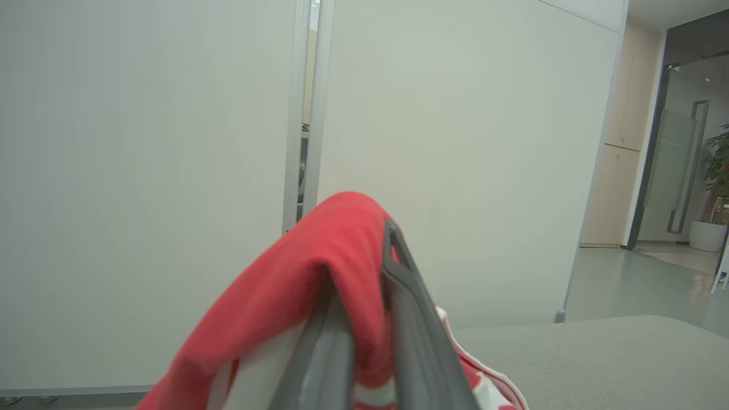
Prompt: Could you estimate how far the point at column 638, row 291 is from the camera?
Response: 73.4 inches

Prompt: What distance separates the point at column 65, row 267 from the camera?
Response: 24.4 inches

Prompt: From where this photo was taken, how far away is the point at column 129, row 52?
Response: 22.9 inches

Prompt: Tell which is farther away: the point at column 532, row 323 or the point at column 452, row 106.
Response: The point at column 532, row 323

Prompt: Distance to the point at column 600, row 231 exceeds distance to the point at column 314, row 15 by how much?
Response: 88.2 inches

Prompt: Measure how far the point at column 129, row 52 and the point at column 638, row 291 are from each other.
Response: 113.8 inches

